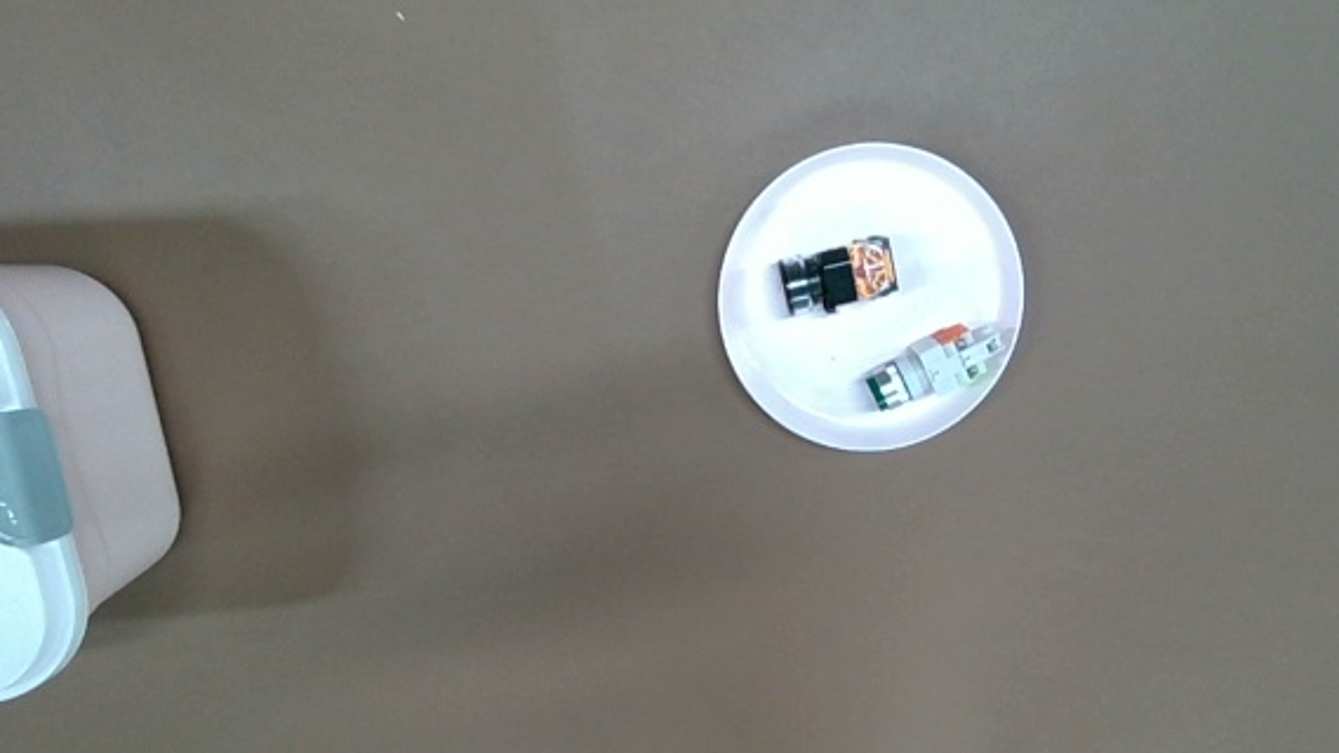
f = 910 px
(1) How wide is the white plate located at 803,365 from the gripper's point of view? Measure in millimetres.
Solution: 184 millimetres
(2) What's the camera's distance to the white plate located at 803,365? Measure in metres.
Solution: 0.571 metres
